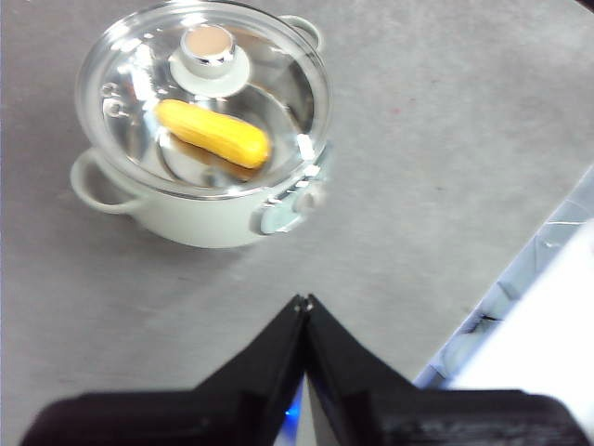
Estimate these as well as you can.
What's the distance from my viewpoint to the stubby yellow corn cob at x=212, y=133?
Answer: Roughly 44.4 centimeters.
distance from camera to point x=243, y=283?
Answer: Roughly 48.0 centimeters.
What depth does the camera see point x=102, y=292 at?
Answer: Roughly 45.9 centimeters.
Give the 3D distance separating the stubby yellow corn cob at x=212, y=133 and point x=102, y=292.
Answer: Roughly 20.9 centimeters.
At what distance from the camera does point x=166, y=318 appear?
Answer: Roughly 45.5 centimeters.
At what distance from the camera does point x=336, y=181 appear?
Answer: Roughly 54.9 centimeters.
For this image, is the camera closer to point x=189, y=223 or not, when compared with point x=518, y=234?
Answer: Yes.
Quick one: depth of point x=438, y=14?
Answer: Roughly 70.8 centimeters.
